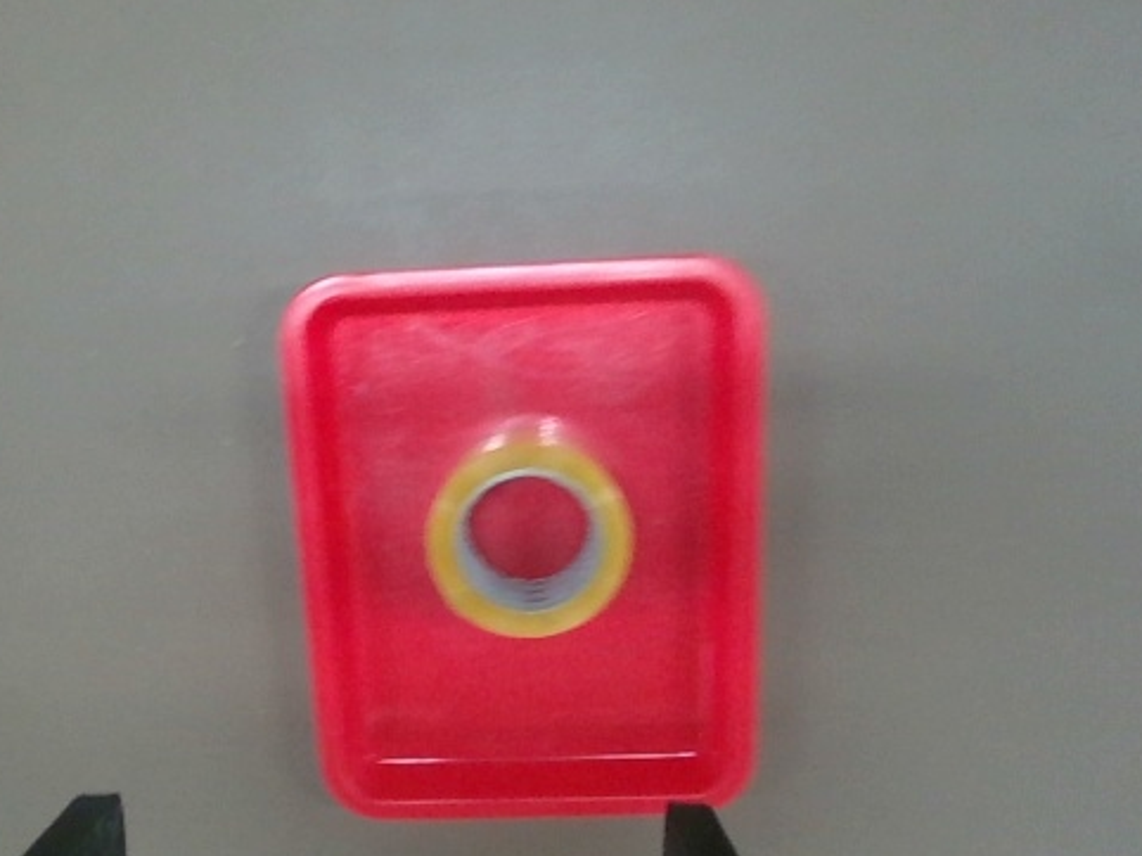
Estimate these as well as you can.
the tray_width (centimeters) ... 26.5
depth reading for the tray (centimeters) ... 54.0
